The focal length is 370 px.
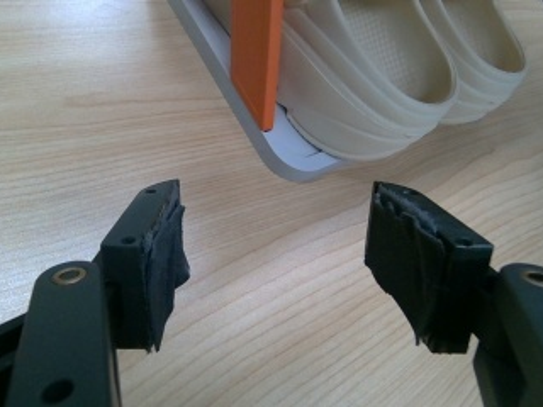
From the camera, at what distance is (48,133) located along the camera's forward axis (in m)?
0.16

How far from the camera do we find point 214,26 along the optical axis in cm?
21.7

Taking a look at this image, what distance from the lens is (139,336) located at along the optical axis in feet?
0.24

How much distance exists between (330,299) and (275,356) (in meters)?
0.04

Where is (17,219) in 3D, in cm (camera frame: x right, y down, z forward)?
(-10.1, 0.6, 13.8)

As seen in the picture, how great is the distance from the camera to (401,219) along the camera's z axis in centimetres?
9.3

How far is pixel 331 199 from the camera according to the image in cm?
21.8

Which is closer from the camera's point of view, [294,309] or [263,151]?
[294,309]

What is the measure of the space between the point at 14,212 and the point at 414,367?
0.663ft

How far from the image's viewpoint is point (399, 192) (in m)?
0.10

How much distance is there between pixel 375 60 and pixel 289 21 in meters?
0.06

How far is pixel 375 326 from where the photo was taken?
0.641 feet

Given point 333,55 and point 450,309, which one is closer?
point 450,309

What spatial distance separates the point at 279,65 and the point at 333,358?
6.01 inches

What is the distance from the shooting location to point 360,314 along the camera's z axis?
0.19 meters

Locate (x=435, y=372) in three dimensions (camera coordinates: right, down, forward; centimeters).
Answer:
(8.5, 8.9, 20.0)

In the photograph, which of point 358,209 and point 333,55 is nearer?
point 333,55
